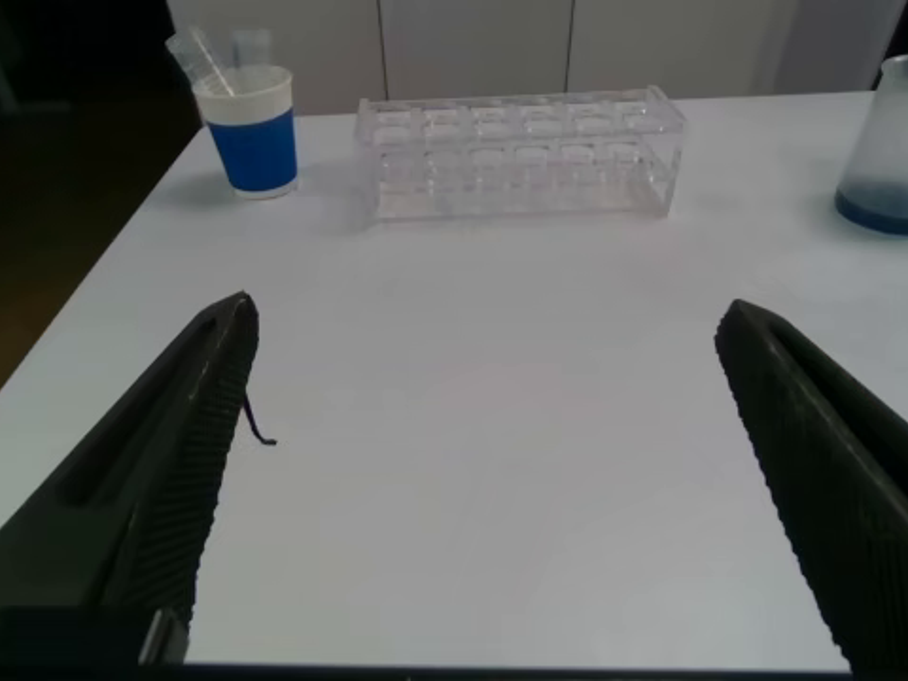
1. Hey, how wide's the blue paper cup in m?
0.063
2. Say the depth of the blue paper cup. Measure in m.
0.471
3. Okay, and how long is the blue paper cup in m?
0.104
